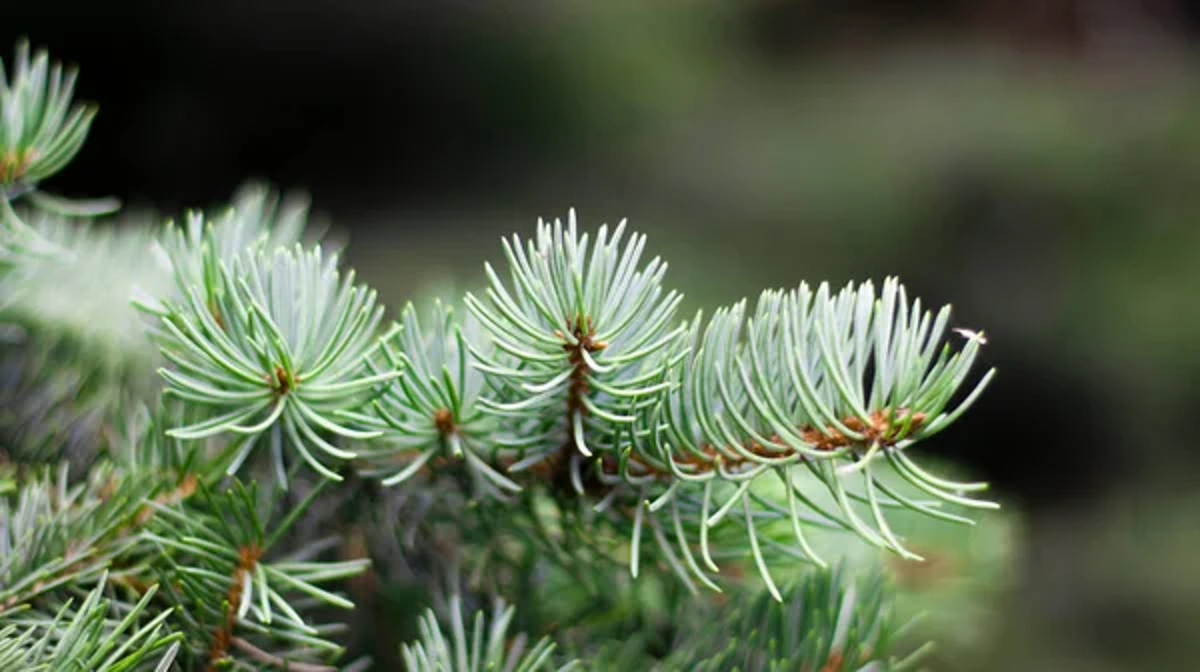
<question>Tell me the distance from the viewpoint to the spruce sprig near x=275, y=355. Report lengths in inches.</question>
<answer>11.2 in.</answer>
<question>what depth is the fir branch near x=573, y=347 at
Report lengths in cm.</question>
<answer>28.4 cm.</answer>
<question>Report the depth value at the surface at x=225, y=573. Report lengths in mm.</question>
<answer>300 mm.</answer>
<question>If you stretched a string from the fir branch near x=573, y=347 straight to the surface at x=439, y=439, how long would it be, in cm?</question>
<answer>3.6 cm.</answer>
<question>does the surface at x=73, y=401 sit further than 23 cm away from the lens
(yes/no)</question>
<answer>Yes.</answer>
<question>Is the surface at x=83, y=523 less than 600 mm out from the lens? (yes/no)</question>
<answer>Yes.</answer>
